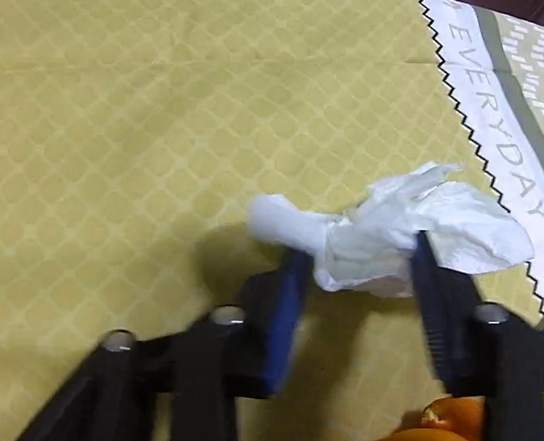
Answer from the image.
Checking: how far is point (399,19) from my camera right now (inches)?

Approximately 7.4 inches.

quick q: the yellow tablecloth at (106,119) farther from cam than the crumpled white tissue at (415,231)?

yes

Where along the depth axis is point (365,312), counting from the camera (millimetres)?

Point (365,312) sits about 128 millimetres away.

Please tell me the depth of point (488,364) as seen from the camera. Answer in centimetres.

Around 6.6 centimetres.

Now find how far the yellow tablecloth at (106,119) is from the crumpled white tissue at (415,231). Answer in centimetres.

It's about 11.8 centimetres.

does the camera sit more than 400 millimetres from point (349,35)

no

